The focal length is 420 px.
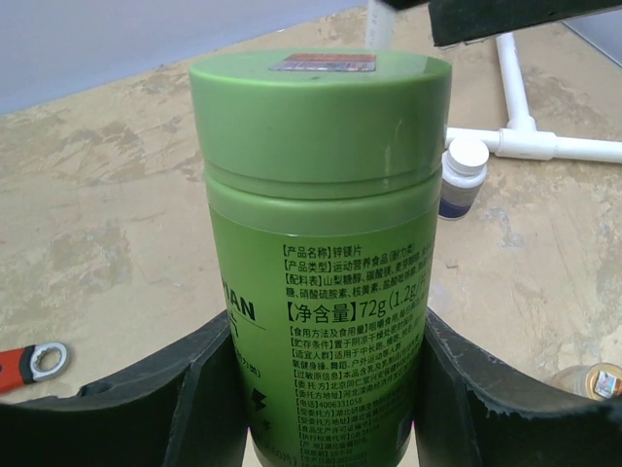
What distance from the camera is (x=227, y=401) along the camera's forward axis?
105 mm

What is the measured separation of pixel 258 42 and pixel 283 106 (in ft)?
2.058

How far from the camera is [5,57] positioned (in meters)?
0.533

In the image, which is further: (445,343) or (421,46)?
(421,46)

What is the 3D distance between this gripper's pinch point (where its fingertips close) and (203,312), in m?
0.291

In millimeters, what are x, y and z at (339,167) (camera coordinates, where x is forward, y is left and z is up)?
(65, -5, 10)

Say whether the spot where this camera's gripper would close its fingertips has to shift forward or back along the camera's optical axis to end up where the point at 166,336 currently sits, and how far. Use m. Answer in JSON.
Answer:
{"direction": "forward", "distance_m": 0.255}

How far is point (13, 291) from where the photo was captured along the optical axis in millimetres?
433

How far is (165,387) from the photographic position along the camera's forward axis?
7.5cm

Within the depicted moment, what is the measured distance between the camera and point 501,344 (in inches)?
15.00

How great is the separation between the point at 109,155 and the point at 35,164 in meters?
0.081

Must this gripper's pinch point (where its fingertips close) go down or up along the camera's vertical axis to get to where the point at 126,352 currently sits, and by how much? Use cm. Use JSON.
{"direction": "down", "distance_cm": 8.3}

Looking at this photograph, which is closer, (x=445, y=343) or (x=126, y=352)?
(x=445, y=343)

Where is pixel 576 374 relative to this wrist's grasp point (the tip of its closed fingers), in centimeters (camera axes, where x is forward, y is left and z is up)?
(13.9, -18.7, -7.9)

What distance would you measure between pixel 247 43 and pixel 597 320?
57.9cm

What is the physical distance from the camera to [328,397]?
89 millimetres

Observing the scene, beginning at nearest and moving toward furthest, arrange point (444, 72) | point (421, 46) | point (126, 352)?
1. point (444, 72)
2. point (126, 352)
3. point (421, 46)

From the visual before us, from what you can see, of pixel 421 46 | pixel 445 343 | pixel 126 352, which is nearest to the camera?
pixel 445 343

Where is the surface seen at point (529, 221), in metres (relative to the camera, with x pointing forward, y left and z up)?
(0.451, -0.247, 0.014)

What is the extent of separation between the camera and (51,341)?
1.333 feet

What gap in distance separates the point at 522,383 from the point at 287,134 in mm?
60

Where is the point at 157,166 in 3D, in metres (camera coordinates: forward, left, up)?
(0.508, 0.176, 0.077)

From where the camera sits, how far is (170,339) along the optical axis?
0.401 meters

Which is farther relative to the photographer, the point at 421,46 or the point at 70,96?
the point at 421,46

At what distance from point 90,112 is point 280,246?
0.576m

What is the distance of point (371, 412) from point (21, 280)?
17.86 inches

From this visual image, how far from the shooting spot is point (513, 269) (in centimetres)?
42.1
